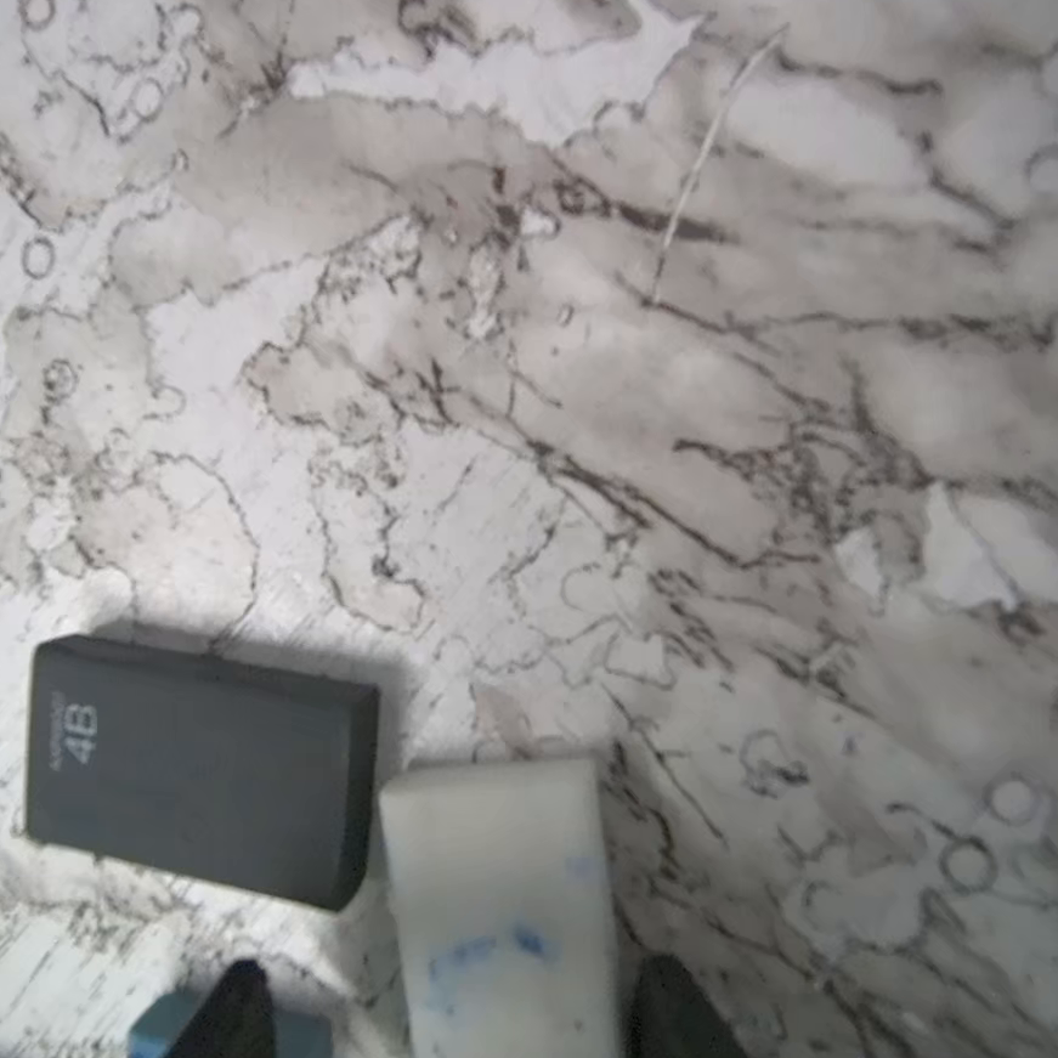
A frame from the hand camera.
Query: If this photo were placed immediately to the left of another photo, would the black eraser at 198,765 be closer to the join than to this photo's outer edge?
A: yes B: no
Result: B
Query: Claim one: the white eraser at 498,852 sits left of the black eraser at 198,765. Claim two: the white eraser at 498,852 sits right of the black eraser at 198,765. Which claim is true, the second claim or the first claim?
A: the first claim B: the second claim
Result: B
